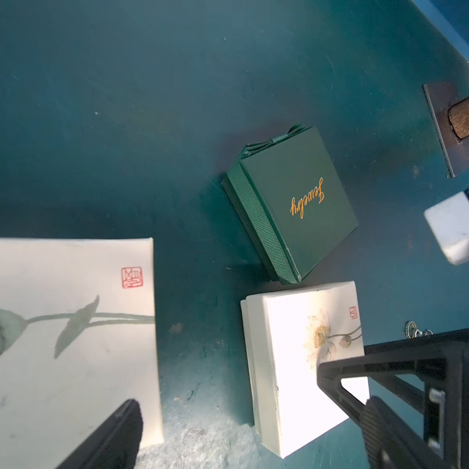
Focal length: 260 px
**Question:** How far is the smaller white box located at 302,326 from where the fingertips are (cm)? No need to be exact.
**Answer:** 8 centimetres

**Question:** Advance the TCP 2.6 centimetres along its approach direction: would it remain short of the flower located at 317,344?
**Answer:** yes

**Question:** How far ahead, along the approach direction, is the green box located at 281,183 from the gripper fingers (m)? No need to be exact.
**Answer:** 0.11 metres

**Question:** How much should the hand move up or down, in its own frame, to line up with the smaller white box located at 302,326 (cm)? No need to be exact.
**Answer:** down by 3 centimetres

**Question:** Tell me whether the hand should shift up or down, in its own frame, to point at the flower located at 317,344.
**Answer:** down

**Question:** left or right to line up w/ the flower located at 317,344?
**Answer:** right

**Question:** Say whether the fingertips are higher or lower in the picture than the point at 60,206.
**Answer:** lower

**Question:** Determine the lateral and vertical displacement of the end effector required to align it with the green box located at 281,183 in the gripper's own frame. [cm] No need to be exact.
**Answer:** right by 2 centimetres / up by 5 centimetres

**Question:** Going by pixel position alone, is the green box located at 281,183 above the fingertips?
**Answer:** yes

